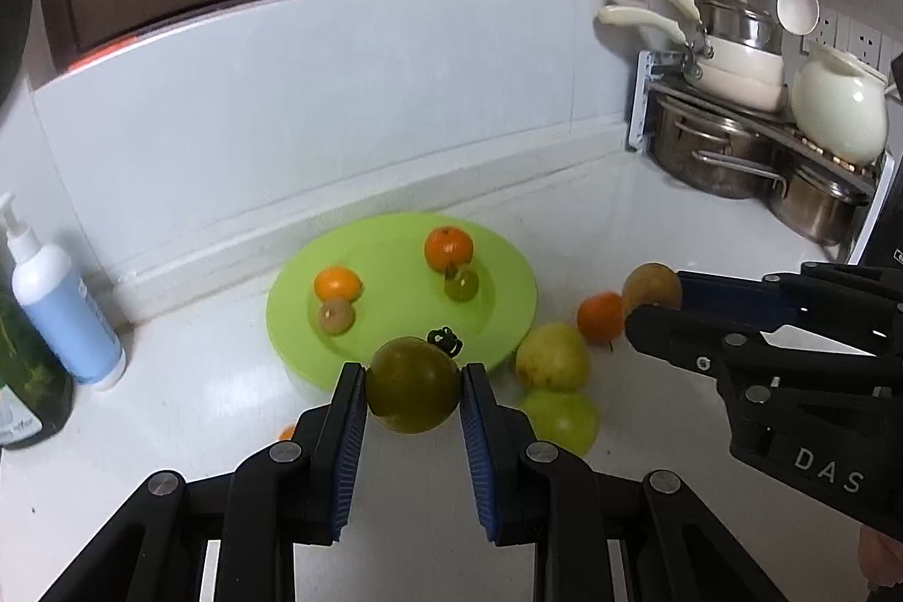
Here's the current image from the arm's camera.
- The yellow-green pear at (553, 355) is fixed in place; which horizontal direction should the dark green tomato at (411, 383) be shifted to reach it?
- Right.
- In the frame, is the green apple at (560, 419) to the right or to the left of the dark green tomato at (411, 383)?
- Right.
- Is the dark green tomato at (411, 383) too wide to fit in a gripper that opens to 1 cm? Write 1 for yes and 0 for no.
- 1
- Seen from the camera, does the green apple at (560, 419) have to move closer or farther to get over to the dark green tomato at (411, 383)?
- Closer.
